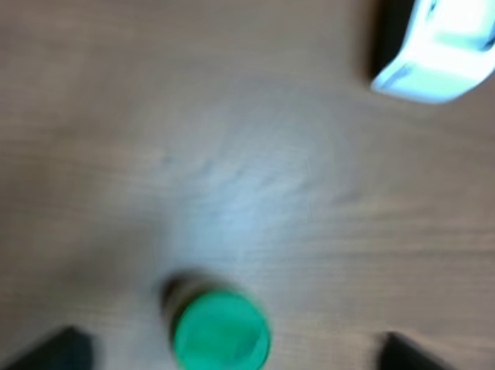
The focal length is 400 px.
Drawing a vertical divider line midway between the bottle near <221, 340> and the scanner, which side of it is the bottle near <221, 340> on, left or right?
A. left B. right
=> A. left
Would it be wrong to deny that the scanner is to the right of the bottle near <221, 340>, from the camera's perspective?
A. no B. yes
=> B. yes
